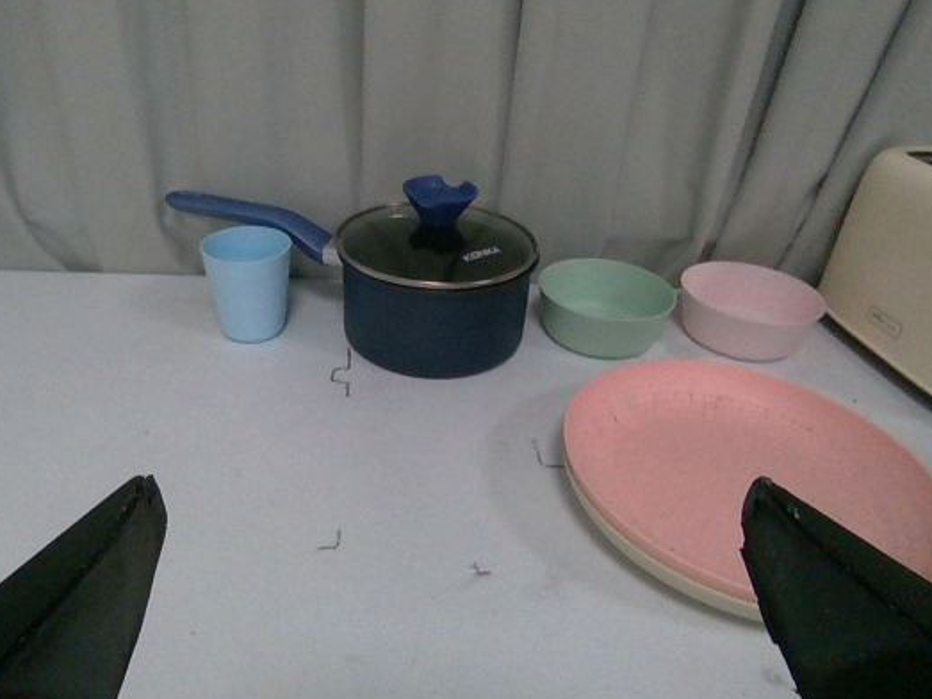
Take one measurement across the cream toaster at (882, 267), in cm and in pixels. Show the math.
True size ≈ 17.7 cm
Edges: (882, 154), (882, 357)
Size in the image = 357 − 154 = 203 px
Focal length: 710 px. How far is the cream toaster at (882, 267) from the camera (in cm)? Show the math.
Depth = focal length × true size / size in the image = 710 × 17.7 / 203 = 61.9 cm
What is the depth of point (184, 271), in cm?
72.9
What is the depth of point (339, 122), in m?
0.62
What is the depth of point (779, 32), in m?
0.59
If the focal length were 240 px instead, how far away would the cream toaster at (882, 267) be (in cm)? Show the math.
Depth = focal length × true size / size in the image = 240 × 17.7 / 203 = 20.9 cm
